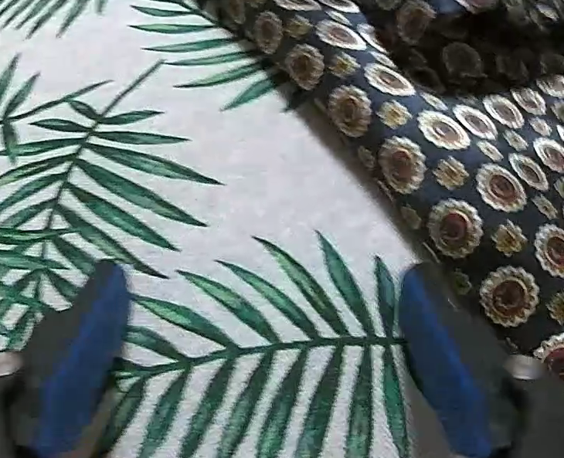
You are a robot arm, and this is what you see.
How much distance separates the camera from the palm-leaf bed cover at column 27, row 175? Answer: roughly 138 mm
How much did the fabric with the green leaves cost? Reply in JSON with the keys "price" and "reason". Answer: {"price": null, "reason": "I can't tell the price of the fabric from a photo."}
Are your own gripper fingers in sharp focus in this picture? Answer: No, they look blurry.
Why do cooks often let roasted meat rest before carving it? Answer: Resting helps the meat hold on to its juices when it is cut.
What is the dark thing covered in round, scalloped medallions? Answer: It is a piece of dark patterned fabric, lying partly bunched up.
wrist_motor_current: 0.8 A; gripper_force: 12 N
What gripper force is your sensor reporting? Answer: The gripper force reading is 12 N.
